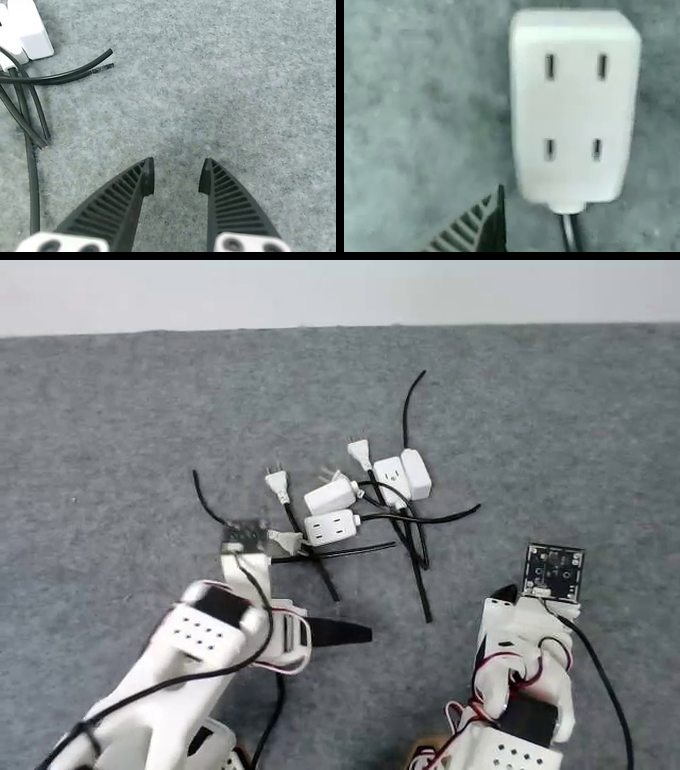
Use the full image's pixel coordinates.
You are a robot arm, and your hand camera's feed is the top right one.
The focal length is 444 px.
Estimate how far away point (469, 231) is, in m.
0.10
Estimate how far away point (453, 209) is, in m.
0.14
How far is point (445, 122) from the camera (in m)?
0.12
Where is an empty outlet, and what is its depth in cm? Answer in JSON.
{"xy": [573, 106], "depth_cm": 10.3}
